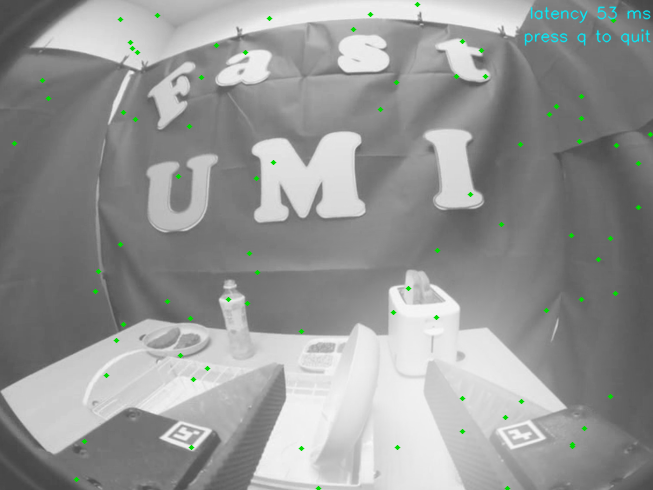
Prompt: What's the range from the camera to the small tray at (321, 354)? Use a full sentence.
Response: Measured from the camera, the small tray at (321, 354) is 58.2 centimetres away.

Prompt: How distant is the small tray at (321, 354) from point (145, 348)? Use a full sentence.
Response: The direct distance between point (145, 348) and the small tray at (321, 354) works out to 45.6 centimetres.

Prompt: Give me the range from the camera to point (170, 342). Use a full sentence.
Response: The distance between the lens and point (170, 342) is 62.1 centimetres.

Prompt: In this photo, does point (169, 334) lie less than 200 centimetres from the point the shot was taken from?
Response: yes

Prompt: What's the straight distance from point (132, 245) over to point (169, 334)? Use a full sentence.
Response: Going straight from point (132, 245) to point (169, 334) covers 44.7 centimetres.

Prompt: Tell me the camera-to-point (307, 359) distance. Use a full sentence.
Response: In camera coordinates, point (307, 359) has a depth of 56.6 centimetres.

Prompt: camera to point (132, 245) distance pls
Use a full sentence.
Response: Seen from the camera, point (132, 245) lies at a depth of 85.9 centimetres.

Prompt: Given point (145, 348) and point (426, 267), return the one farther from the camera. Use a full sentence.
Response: Of point (145, 348) and point (426, 267), the one with the larger depth is point (426, 267).

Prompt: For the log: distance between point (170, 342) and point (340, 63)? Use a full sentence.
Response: Point (340, 63) lies at a distance from point (170, 342) of about 114.3 centimetres.

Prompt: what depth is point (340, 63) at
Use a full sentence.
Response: Point (340, 63) appears at a camera distance of 79.1 centimetres.

